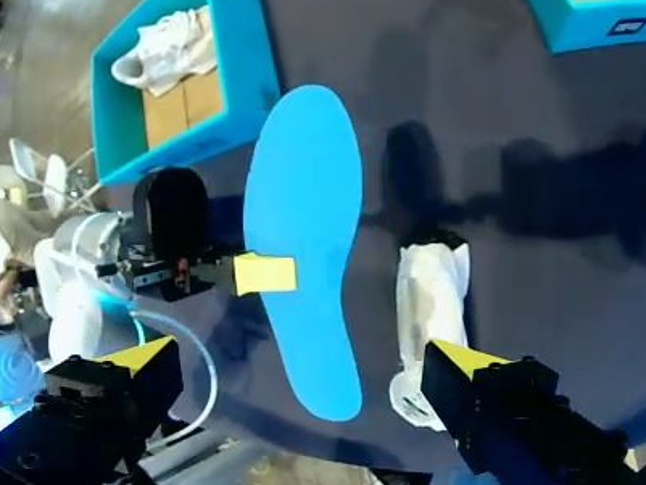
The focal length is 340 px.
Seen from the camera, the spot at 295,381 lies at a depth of twenty-six centimetres.
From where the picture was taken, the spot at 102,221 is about thirty-one centimetres away.
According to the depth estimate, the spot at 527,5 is thirty-one centimetres from the camera.
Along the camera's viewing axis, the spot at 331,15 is forty-four centimetres out.
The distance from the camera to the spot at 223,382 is seventy centimetres.
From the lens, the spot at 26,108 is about two hundred ninety-three centimetres away.
